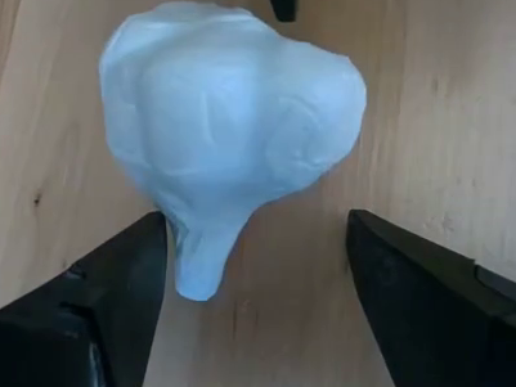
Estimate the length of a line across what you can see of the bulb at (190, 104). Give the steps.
Actual span ≈ 4.9 cm
Endpoints: (114, 32), (285, 196)
Span in the image = √((285 - 114)² + (196 - 32)²) = 237 px
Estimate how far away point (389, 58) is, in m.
0.115
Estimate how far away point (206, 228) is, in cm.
9.2
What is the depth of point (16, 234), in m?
0.144
